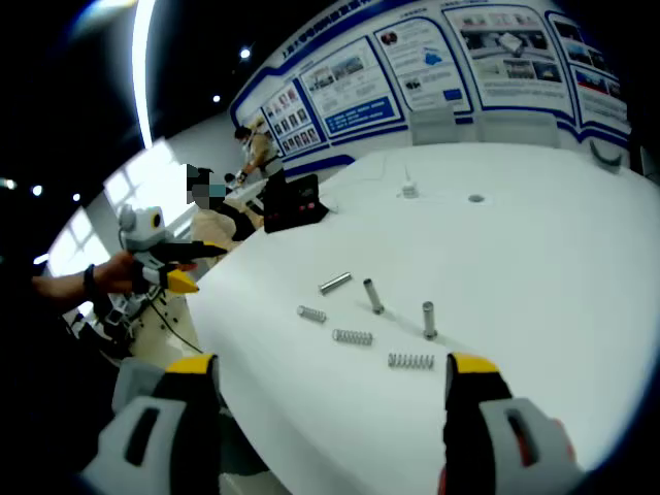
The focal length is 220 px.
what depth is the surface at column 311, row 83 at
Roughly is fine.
211cm

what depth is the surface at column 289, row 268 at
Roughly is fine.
47cm

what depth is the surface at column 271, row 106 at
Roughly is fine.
280cm

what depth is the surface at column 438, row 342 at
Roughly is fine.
21cm

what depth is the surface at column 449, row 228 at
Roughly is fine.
36cm

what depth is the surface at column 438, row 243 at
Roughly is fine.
34cm

